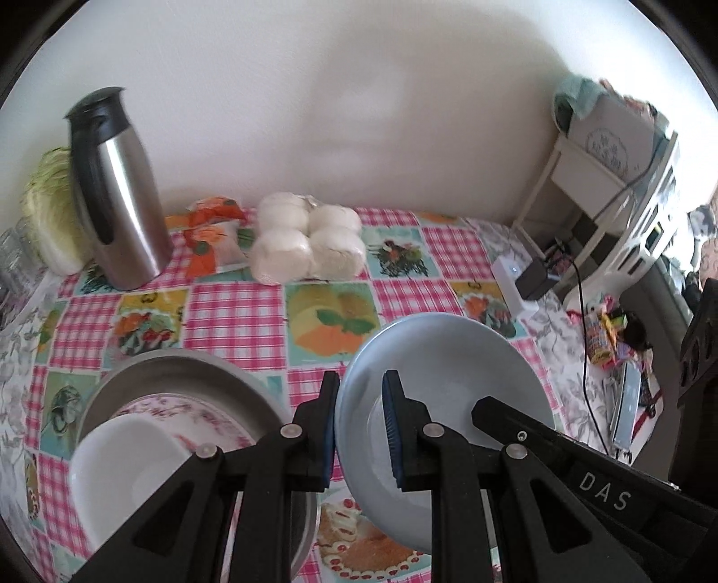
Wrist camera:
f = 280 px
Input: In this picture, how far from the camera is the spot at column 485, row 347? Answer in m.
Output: 0.143 meters
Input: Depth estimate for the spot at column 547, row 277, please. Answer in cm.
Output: 34.1 centimeters
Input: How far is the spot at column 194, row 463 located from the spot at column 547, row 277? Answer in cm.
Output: 44.3 centimeters
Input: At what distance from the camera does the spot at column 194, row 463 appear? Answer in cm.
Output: 6.0 centimeters
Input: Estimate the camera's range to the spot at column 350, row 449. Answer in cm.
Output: 10.6 centimeters
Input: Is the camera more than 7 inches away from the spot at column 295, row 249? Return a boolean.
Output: true
